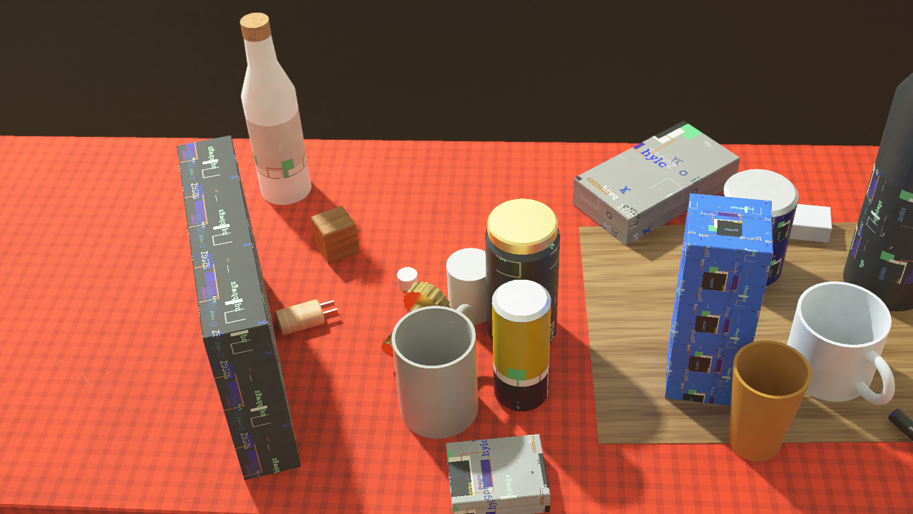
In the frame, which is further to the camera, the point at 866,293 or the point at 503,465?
the point at 866,293

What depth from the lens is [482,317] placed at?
113.0cm

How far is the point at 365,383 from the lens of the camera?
42.60 inches

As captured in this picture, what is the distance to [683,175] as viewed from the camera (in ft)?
4.044

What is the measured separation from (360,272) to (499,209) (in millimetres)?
230

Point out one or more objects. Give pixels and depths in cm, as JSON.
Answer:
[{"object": "box", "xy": [498, 476], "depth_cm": 96.3}]

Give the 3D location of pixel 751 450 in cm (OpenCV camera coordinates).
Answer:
(26.7, 17.4, 98.4)

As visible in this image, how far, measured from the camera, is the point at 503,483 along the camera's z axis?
957 mm

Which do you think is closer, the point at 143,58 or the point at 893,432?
the point at 893,432

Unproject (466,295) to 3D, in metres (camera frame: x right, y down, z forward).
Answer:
(0.010, 0.039, 1.104)

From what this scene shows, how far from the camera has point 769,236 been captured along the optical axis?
0.916 metres

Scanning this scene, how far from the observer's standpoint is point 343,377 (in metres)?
1.089

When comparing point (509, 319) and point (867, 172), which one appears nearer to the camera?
point (509, 319)

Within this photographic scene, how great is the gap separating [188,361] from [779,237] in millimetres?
614

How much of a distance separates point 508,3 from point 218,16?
423 mm

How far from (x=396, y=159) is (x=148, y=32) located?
20.39 inches

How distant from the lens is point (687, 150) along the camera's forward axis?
4.147 ft

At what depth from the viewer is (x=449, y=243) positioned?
1.225 metres
